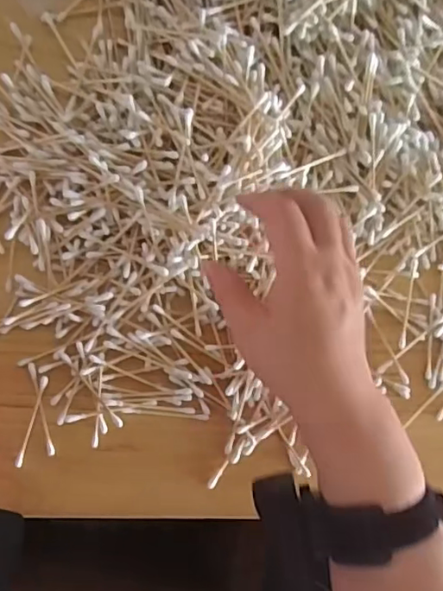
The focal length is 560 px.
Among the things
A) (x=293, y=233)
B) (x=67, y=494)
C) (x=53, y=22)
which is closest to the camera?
(x=293, y=233)

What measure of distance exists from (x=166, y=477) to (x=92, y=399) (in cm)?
8.8

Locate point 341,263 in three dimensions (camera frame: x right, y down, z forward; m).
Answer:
(0.069, -0.016, 0.353)

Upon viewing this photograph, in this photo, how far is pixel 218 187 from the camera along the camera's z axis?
0.42 meters

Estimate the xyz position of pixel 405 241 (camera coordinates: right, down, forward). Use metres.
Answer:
(0.149, -0.040, 0.507)

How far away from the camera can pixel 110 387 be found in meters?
0.42

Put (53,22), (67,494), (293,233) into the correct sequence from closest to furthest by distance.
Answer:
(293,233) < (67,494) < (53,22)

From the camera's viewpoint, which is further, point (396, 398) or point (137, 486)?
point (396, 398)

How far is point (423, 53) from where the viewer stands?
1.708 ft

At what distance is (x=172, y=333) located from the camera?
1.434ft

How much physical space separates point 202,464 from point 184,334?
10.6 centimetres

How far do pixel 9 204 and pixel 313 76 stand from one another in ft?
0.84

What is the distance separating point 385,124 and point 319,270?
0.20 metres

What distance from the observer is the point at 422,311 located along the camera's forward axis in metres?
0.50

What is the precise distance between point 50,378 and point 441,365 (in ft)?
1.08

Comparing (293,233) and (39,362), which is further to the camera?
(39,362)

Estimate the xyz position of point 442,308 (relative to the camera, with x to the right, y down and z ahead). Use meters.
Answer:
(0.182, 0.016, 0.508)

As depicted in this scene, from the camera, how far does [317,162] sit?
47.6cm

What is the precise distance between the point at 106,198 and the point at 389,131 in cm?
23.1

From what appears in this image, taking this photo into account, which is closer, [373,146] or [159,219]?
[159,219]

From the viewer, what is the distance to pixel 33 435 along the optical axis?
0.40m

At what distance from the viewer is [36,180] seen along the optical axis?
0.42 meters

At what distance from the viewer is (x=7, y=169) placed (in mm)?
423
